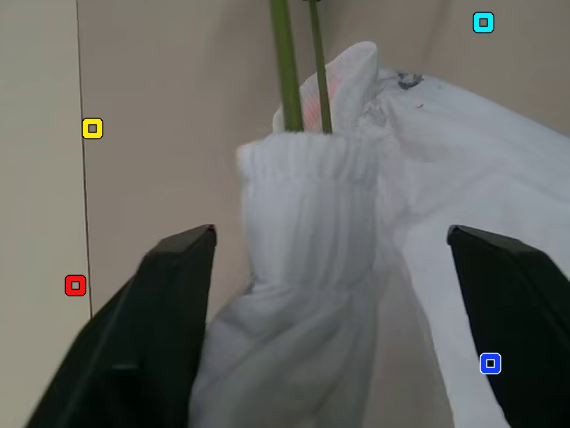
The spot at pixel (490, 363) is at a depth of 83 mm.
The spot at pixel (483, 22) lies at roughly 276 mm from the camera.
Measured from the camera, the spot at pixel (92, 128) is 330 mm away.
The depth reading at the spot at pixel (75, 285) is 281 mm.
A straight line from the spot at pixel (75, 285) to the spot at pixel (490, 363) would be 264 mm long.
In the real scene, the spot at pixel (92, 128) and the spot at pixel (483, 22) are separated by 283 mm, point to point.
